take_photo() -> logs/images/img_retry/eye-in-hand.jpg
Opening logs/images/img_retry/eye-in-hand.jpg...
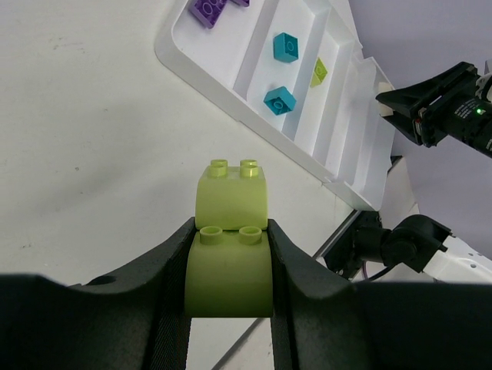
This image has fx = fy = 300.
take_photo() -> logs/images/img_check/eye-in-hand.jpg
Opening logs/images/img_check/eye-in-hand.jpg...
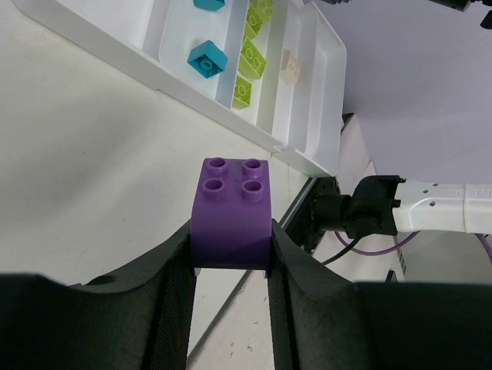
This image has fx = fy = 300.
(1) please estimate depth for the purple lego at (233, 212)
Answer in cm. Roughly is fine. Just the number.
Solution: 12
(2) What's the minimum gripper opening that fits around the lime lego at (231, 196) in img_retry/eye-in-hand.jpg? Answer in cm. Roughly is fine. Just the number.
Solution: 3
